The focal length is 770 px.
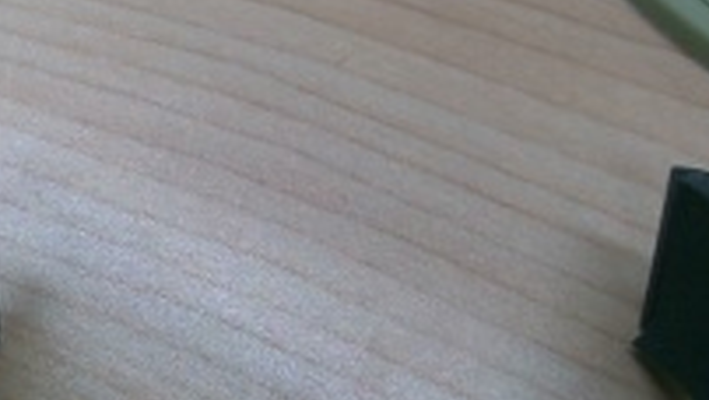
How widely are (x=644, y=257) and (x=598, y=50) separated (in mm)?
34

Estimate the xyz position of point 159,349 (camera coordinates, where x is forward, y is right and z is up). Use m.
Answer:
(0.098, -0.025, -0.019)

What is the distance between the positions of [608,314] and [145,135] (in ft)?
0.23

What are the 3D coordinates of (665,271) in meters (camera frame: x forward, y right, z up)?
(0.086, 0.033, -0.007)

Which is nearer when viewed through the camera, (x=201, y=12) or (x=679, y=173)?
(x=679, y=173)

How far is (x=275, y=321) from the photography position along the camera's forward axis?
0.332 ft

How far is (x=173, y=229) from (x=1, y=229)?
24 millimetres

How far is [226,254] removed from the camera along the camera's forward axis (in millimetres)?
104

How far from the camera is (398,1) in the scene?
0.12 metres

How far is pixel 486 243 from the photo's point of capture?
4.29 inches

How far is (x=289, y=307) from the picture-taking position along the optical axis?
0.335ft

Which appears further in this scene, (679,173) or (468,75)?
(468,75)

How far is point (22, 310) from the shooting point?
9.8cm

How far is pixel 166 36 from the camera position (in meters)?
0.12

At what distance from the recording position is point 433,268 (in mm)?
107

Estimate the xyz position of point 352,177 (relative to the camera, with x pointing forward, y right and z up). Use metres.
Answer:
(0.111, -0.001, 0.003)

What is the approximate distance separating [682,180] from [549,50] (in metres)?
0.05

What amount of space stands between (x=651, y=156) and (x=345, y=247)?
48 millimetres

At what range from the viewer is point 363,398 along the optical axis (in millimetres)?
99
